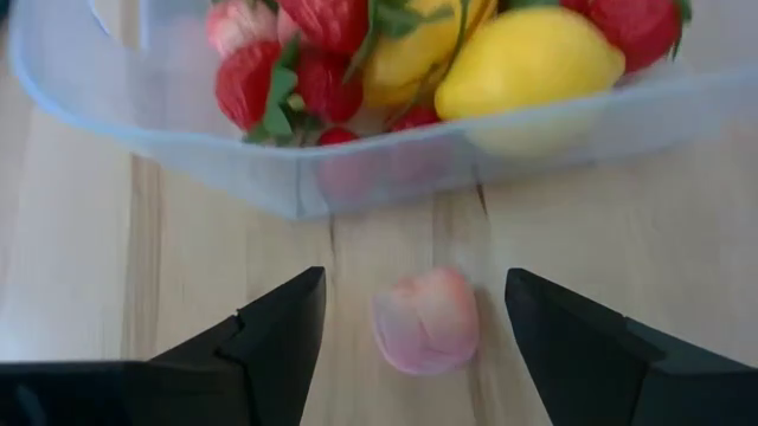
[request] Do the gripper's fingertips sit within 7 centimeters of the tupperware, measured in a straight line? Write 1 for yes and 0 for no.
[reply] 0
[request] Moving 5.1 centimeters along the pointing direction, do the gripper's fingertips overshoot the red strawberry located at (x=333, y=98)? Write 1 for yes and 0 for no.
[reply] 1
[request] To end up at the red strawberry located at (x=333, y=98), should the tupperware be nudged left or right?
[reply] right
